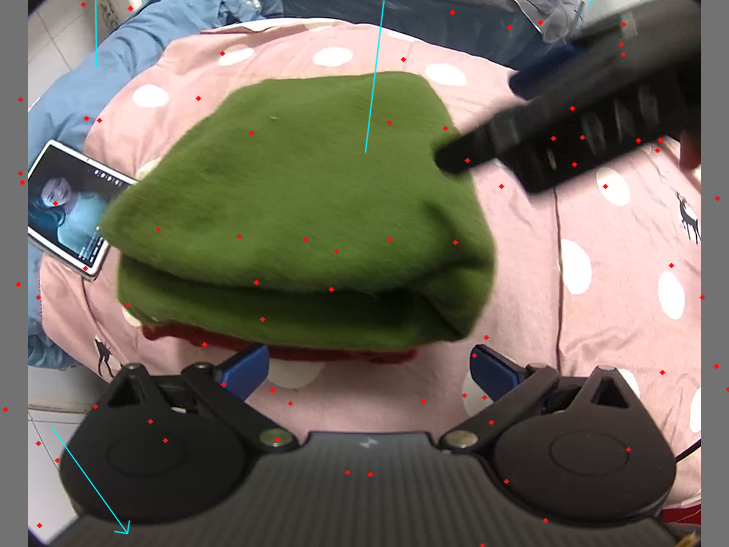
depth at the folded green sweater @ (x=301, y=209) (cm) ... 19.5
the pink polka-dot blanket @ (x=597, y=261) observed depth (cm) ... 33.1
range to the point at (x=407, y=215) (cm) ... 18.8
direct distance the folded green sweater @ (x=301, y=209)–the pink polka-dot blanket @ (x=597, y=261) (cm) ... 37.1
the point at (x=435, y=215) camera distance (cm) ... 18.6
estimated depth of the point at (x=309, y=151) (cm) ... 21.7
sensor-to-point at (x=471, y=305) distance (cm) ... 18.9
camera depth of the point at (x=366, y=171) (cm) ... 20.6
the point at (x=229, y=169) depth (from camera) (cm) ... 20.9
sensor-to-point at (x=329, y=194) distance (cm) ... 20.0
